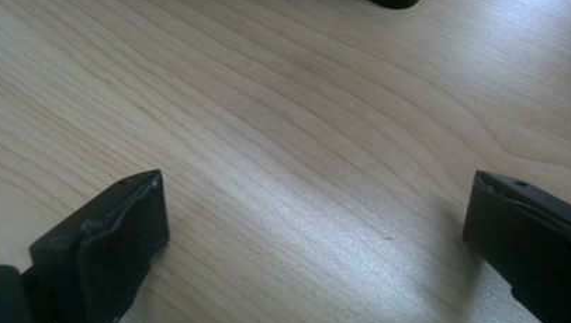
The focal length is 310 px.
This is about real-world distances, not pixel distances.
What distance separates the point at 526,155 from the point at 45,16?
216mm

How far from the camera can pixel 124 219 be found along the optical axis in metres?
0.067

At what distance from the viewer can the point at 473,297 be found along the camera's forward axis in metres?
0.091

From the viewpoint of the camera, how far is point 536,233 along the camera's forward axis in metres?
0.063

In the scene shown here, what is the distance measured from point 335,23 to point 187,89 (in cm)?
7.4

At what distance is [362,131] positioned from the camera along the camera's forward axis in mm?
116

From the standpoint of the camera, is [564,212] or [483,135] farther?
[483,135]

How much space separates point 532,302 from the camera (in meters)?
0.066

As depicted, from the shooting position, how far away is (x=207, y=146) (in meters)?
0.114

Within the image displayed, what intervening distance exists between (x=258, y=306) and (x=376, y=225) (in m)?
0.045

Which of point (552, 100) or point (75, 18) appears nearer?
point (552, 100)

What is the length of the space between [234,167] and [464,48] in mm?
115

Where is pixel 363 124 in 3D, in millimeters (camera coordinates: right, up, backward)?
(30, 14, -118)

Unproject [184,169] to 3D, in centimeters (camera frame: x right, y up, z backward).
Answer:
(-3.6, -0.3, -11.0)

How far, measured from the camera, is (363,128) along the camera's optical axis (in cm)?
11.7

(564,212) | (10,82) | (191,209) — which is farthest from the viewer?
(10,82)

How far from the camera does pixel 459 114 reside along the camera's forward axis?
0.392ft

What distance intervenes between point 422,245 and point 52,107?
0.149 m

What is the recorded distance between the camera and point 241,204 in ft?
0.342

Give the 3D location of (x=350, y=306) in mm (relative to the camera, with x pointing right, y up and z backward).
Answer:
(19, -43, -90)

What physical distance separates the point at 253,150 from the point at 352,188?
0.038m

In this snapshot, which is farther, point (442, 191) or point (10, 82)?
point (10, 82)

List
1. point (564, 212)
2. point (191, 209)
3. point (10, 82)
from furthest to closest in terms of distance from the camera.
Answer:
point (10, 82) → point (191, 209) → point (564, 212)
